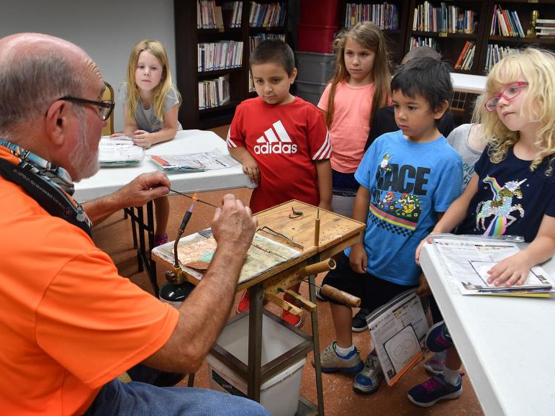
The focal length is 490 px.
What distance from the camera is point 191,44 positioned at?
5.02 m

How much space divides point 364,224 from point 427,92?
1.72 feet

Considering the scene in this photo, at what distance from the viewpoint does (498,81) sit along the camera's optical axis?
1514mm

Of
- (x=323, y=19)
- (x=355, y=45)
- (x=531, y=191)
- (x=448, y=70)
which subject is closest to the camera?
(x=531, y=191)

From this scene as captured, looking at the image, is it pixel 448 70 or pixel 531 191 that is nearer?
pixel 531 191

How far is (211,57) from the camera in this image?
17.3 feet

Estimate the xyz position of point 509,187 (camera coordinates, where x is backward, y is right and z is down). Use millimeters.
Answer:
(-1512, 698, -62)

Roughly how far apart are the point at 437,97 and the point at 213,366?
3.86ft

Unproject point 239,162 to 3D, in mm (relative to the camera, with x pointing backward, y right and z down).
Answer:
(-2287, -179, -214)

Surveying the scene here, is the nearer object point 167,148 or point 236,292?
point 236,292

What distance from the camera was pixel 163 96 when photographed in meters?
2.69

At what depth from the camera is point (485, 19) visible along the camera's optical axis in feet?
18.6

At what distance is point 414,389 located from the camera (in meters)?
1.89

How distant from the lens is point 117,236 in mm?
3171

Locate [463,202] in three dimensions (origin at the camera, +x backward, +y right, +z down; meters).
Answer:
(-1.64, 0.61, -0.02)

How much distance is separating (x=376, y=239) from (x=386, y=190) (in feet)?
0.63

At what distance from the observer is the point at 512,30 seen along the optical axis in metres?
5.61

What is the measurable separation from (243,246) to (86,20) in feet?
13.3

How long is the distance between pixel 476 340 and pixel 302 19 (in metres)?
5.75

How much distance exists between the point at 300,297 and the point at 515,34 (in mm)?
5418

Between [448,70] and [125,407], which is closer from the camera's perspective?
[125,407]

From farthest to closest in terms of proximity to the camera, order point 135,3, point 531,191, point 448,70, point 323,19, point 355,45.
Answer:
point 323,19 → point 135,3 → point 355,45 → point 448,70 → point 531,191

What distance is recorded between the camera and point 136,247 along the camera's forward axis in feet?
9.90
